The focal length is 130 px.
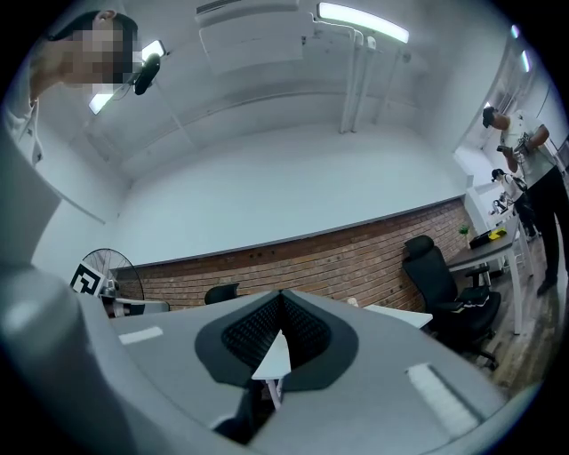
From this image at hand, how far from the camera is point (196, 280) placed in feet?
3.508

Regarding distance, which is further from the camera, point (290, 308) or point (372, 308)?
point (372, 308)

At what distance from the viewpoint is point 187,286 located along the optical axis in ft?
3.436

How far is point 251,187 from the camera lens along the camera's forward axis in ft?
4.123

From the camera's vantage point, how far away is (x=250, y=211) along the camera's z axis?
1145 millimetres

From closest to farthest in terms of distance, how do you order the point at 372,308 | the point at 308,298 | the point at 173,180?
the point at 308,298 < the point at 372,308 < the point at 173,180

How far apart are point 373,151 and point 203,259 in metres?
2.277

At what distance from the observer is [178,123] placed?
1.217 m

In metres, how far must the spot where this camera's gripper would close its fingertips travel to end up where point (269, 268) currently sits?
1.017

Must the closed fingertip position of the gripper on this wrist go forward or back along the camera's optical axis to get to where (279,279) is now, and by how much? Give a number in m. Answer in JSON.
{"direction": "forward", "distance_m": 0.922}

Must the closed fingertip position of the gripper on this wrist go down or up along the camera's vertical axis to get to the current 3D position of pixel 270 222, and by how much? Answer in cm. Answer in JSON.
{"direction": "up", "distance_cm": 7.7}

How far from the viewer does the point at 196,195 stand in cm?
128.7

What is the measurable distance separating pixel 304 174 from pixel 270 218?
1.860 feet

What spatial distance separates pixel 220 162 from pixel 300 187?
107.4 cm

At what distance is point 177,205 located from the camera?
1.266 metres

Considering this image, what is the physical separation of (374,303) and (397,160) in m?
1.657

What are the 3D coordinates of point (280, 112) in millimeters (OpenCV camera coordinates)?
(-47, -1522, 1489)

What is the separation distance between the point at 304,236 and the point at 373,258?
0.640 meters

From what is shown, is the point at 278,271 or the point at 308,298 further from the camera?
the point at 278,271

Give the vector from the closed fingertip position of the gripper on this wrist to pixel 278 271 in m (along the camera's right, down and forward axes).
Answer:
(-0.036, 0.321, 0.949)

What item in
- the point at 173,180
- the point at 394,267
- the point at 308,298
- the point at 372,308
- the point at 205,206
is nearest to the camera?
the point at 308,298

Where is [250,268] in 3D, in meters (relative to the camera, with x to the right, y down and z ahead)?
(-0.284, 0.366, 1.083)

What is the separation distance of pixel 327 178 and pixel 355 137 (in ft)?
3.167

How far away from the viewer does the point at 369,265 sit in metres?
0.995

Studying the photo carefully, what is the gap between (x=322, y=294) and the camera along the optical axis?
94.8 cm

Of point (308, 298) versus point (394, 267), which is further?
point (394, 267)

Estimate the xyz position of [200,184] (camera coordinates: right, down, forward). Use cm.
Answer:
(-95.1, -46.9, 135.3)
